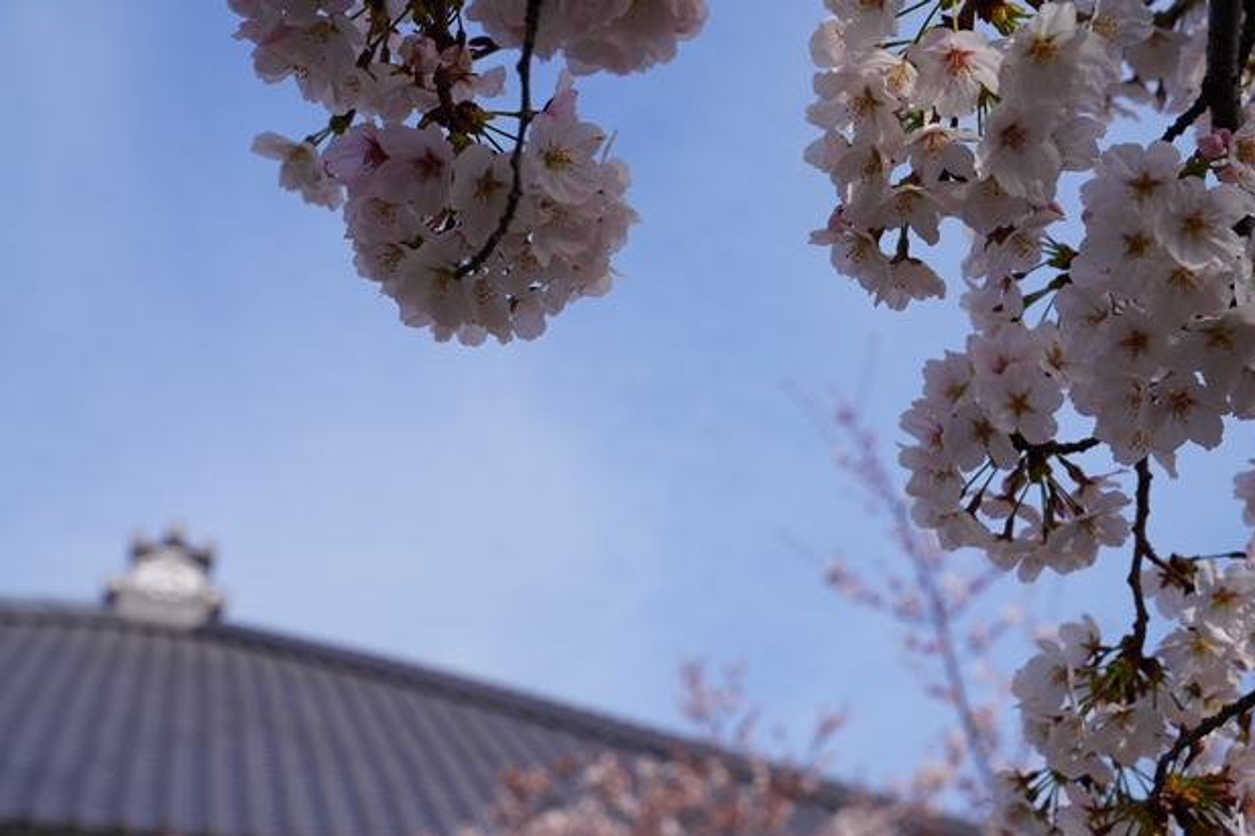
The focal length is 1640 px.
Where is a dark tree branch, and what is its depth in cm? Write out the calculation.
Pixel: (1138, 558)
Edge pixels: (1136, 666), (1144, 458)
Apparent size = √((1144 − 1136)² + (666 − 458)²) = 208 px
Real size ≈ 9.4 cm
Distance from the camera = focal length × real size / apparent size = 1640 × 9.4 / 208 = 74.1 cm
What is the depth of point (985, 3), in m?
0.679
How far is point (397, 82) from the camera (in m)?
0.665
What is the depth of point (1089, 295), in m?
0.667
